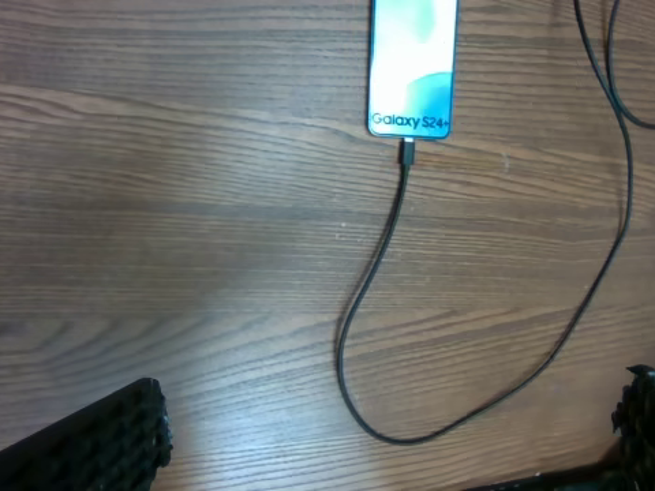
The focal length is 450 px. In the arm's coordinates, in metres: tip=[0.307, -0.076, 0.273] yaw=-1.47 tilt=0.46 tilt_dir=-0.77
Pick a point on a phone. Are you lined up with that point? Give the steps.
Phone: at (414, 22)
Where the gripper would land: (253, 231)
Offset right in the image ≈ 0.131 m
Offset up in the image ≈ 0.170 m
Image right, in the arm's axes = (cos(yaw), sin(yaw)) = (cos(-1.47), sin(-1.47)) = (0.101, -0.995)
Image up, in the arm's axes = (-sin(yaw), cos(yaw)) = (0.995, 0.101)
Move = offset right * image right + offset up * image up = 0.131 * (0.101, -0.995) + 0.170 * (0.995, 0.101) = (0.182, -0.113) m
Target = tip + move = (0.307, -0.076) + (0.182, -0.113) = (0.489, -0.189) m
Distance to move = sqrt(0.182^2 + (-0.113)^2) = 0.214 m
Lined up (within 0.02 m)? 0.214 >= 0.02, so no
